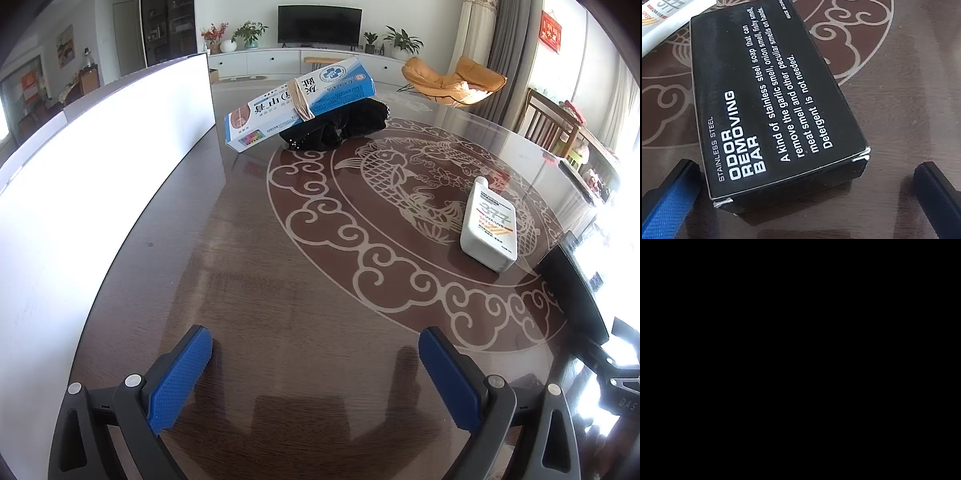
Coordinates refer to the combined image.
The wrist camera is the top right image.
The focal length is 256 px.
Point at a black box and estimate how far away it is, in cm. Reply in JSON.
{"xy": [771, 103], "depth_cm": 10.1}
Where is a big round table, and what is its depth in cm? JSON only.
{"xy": [945, 62], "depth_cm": 16.3}
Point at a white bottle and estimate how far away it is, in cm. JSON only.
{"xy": [663, 11], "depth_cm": 17.0}
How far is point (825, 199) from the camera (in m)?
0.111
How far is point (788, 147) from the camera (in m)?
0.091
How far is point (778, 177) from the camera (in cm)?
8.4
